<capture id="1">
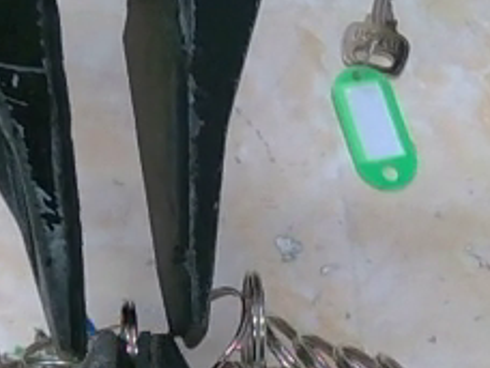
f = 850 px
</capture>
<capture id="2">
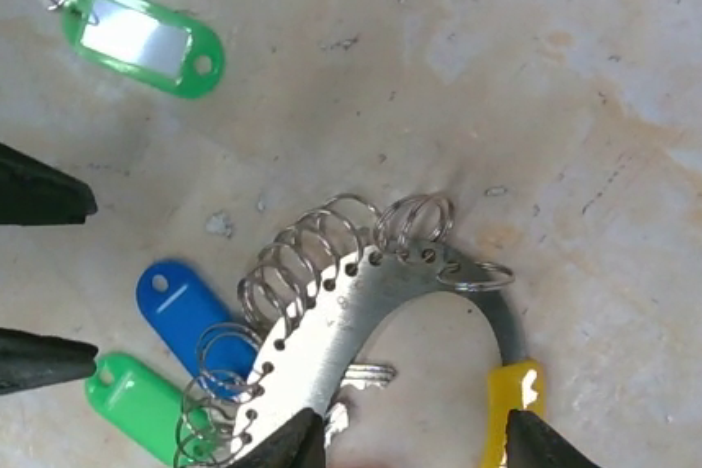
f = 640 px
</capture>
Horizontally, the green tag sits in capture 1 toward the right.
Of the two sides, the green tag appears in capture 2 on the left.
